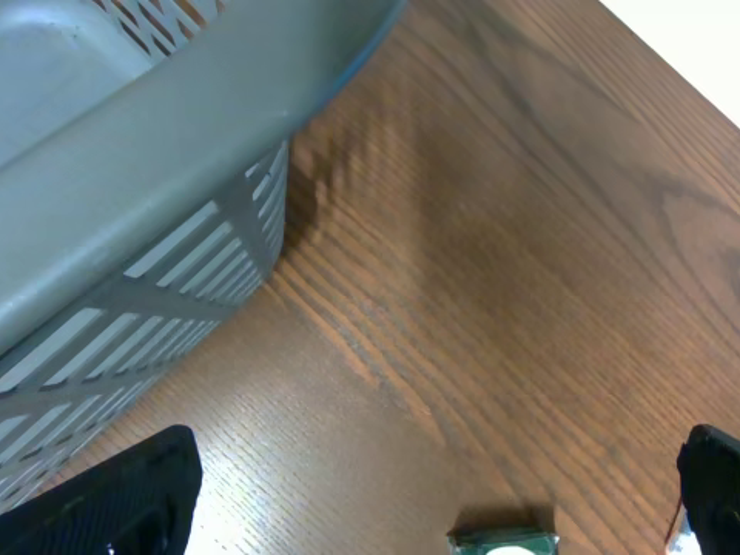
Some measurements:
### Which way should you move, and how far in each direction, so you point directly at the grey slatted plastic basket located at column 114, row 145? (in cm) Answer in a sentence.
It needs 5 centimetres to the left and 6 centimetres up.

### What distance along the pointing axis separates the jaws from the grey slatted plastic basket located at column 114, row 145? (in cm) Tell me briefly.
Still 1 centimetre.

